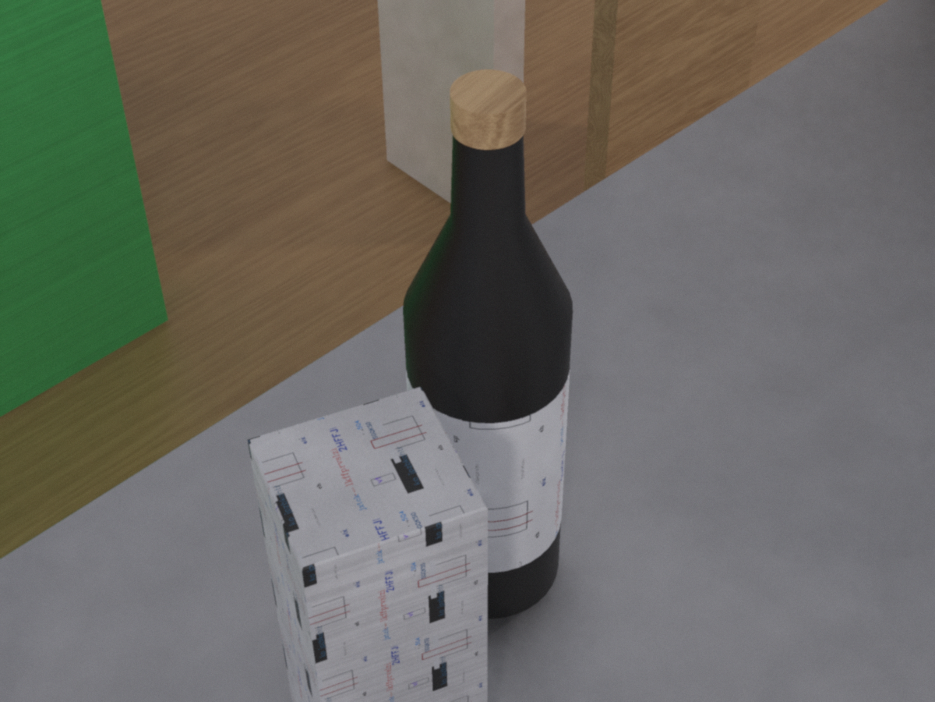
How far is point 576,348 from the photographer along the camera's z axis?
0.902 m

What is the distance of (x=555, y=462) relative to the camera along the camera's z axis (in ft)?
2.302

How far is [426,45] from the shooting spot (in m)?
2.172

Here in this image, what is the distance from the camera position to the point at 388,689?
0.620m

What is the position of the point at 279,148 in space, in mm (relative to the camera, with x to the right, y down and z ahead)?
(-313, -336, 2451)

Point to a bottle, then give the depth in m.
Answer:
(496, 341), 0.627 m

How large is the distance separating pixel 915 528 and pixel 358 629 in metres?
0.362

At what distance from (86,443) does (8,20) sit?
58.2 cm

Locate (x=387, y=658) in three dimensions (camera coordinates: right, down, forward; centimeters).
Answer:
(-3.3, 12.6, 60.4)

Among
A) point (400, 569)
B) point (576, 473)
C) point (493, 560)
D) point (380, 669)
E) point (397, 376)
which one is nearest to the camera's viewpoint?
point (400, 569)

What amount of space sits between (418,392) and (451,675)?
125mm

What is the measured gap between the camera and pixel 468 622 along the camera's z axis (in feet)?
2.002

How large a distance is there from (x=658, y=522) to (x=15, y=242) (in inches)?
50.94

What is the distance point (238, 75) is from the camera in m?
2.603

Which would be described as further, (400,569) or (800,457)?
(800,457)

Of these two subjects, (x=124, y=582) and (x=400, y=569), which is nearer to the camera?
(x=400, y=569)

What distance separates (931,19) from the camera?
1.159 meters

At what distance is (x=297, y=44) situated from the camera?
105.12 inches
